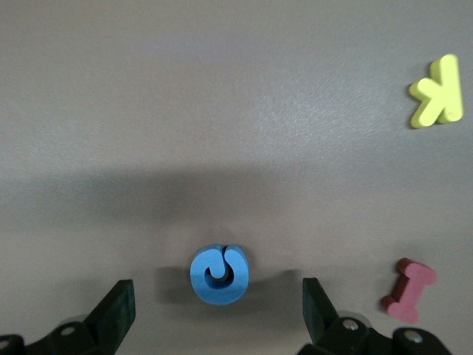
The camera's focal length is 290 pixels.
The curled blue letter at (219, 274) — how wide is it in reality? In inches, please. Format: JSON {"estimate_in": 1.2}
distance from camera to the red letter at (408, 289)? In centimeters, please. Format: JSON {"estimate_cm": 15.1}
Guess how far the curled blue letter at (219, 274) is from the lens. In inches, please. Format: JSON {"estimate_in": 5.9}
